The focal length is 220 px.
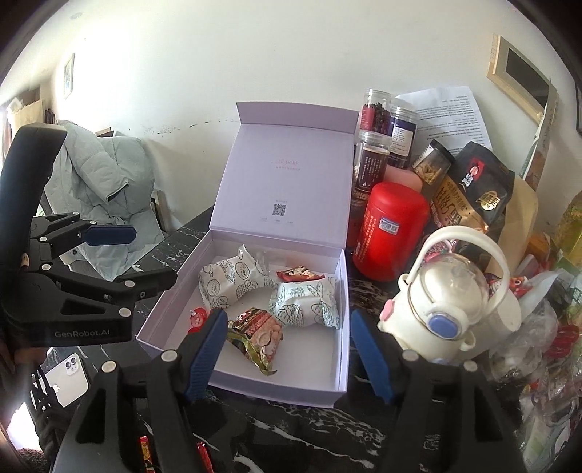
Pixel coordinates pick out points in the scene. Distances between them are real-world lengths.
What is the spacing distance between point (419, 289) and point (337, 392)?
11.7 centimetres

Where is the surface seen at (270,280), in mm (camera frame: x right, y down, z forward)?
(-27, 41, 322)

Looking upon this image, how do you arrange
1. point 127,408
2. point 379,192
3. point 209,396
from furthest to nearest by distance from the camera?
1. point 379,192
2. point 209,396
3. point 127,408

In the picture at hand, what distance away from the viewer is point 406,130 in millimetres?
324

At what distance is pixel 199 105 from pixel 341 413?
804 millimetres

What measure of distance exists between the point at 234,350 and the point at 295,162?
1.019 feet

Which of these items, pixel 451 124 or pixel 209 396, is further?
pixel 451 124

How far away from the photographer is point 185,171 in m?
0.716

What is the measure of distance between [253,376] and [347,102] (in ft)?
1.794

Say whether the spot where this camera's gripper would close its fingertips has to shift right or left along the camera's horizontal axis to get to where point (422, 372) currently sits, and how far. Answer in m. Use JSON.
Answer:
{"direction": "right", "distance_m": 0.048}

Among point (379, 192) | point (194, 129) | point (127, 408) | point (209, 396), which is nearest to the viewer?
point (127, 408)

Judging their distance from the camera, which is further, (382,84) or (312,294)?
(382,84)

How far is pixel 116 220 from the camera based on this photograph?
651 mm

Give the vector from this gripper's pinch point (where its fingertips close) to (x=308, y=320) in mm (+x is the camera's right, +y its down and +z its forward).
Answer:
(23, 48, 138)

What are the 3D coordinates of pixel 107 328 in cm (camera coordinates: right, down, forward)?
(-9.6, 4.0, 8.4)

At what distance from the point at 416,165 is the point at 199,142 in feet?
2.069

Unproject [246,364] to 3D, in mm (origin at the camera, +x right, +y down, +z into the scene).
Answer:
(-52, 135, 241)

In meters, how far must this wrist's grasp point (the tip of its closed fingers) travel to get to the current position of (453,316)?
0.124

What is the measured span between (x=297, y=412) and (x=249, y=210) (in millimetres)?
299

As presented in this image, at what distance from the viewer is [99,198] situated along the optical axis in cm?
54.8

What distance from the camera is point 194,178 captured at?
71.8 cm

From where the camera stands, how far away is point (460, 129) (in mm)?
308

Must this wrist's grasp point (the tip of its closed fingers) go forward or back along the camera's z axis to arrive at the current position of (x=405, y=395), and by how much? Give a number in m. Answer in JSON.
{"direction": "back", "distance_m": 0.075}

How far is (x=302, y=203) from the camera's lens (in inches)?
13.92

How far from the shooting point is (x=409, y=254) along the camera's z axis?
0.333 metres

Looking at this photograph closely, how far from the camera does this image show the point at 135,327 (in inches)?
10.03

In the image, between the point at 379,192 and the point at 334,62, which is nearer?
the point at 379,192
